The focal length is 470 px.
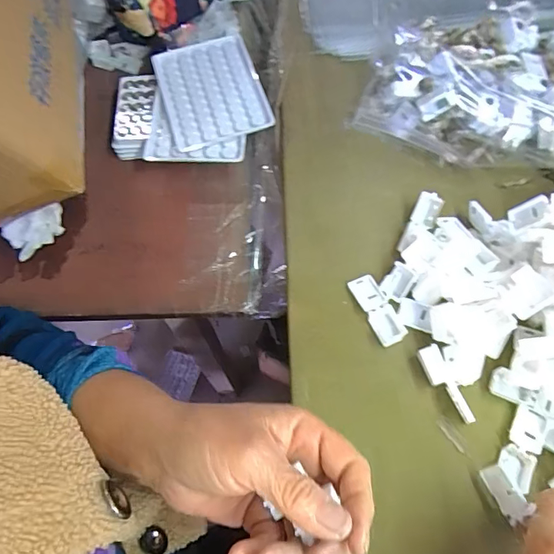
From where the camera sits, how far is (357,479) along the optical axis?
0.791ft

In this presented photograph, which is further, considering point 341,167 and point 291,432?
point 341,167

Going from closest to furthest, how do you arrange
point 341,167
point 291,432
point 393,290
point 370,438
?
point 291,432, point 370,438, point 393,290, point 341,167

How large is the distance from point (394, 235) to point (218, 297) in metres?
0.158

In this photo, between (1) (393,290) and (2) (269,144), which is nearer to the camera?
(1) (393,290)

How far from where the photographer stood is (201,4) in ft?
1.671

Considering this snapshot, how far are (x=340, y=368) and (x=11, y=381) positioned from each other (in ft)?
0.678

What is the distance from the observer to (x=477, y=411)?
0.318 meters

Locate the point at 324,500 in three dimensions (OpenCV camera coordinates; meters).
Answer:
(0.023, 0.109, 0.227)

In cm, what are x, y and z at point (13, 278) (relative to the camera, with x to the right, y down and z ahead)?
(-23.9, 0.1, 42.4)

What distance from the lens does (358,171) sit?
1.330ft

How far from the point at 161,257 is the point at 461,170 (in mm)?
272

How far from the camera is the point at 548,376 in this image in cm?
31.1

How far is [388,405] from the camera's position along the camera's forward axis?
1.059ft

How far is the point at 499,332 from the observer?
31.7 cm

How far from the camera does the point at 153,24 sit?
18.36 inches

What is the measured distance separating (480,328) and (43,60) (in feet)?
1.260

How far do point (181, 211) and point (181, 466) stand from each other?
10.35 inches

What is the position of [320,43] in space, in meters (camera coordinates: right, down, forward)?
(0.043, -0.229, 0.459)

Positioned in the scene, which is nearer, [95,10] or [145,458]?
[145,458]

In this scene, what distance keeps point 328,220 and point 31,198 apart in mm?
235

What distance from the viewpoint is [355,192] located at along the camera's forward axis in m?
0.394

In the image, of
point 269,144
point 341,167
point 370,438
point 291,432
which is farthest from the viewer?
point 269,144
